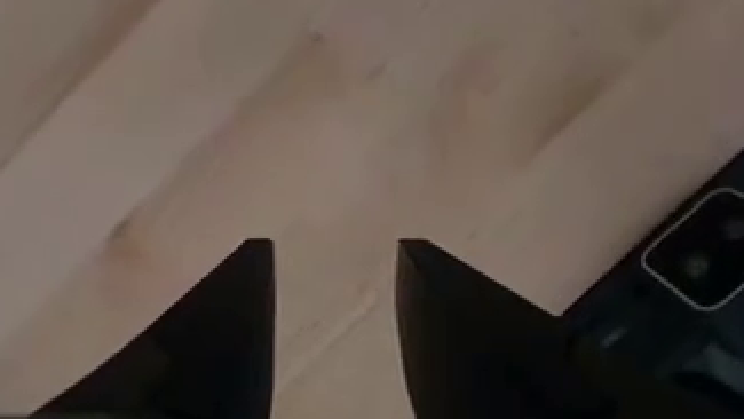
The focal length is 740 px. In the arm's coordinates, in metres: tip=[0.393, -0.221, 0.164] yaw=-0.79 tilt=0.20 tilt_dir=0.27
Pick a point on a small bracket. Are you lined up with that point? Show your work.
Small bracket: at (729, 255)
Where the gripper would land: (259, 124)
Gap right in the image ~ 0.158 m
Gap up in the image ~ -0.041 m
Image right, in the arm's axes = (cos(yaw), sin(yaw)) = (cos(-0.79), sin(-0.79)) = (0.704, -0.710)
Image up, in the arm's axes = (-sin(yaw), cos(yaw)) = (0.710, 0.704)
Move = gap right * image right + gap up * image up = 0.158 * (0.704, -0.710) + (-0.041) * (0.710, 0.704) = (0.082, -0.141) m
New position = tip + move = (0.393, -0.221) + (0.082, -0.141) = (0.475, -0.362) m
Length of the move = sqrt(0.082**2 + (-0.141)**2) = 0.163 m
Lined up (within 0.02 m)? 0.163 >= 0.02, so no
